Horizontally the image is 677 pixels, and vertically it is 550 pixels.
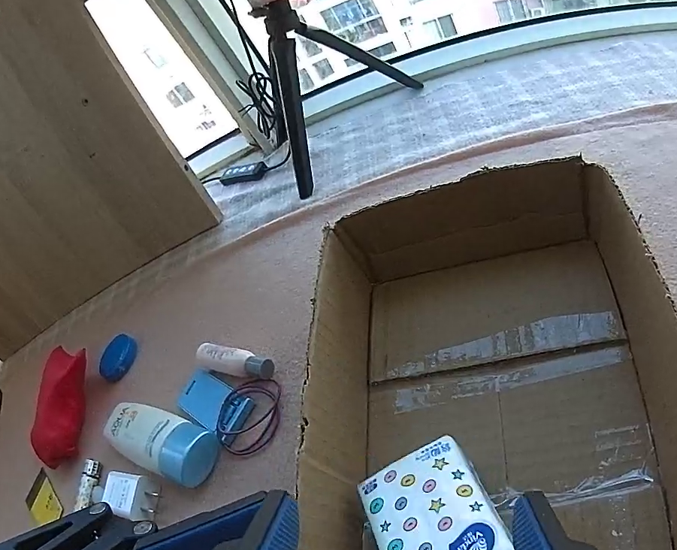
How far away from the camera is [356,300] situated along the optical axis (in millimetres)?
283

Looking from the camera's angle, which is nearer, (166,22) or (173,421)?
(173,421)

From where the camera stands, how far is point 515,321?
246 mm

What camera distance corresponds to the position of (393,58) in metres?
0.519

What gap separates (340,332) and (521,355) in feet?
0.326

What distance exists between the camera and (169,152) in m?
0.440

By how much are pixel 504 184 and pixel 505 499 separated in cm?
16.9

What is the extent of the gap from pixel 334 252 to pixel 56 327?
516 millimetres

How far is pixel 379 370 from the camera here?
266mm

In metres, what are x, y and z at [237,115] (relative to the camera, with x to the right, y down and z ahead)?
(-0.119, -0.187, 0.505)

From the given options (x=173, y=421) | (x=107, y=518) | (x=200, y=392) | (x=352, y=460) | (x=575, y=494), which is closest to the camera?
(x=107, y=518)

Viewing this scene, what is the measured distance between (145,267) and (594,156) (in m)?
0.478

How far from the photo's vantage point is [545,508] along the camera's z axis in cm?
8.7

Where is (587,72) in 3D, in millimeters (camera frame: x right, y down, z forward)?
(237, -222, 394)

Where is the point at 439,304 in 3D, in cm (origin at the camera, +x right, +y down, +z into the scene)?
(6.1, 1.8, 27.8)

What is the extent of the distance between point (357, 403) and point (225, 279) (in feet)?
0.705

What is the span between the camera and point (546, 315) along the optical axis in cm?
23.9

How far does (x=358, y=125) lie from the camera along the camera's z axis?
491 mm

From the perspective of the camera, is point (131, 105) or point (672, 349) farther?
point (131, 105)

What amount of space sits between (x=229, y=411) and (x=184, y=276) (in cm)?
19.4

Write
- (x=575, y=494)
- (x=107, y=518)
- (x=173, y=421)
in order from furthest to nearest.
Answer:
1. (x=173, y=421)
2. (x=575, y=494)
3. (x=107, y=518)

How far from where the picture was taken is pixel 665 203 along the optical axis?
253 mm

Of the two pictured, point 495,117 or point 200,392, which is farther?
point 495,117
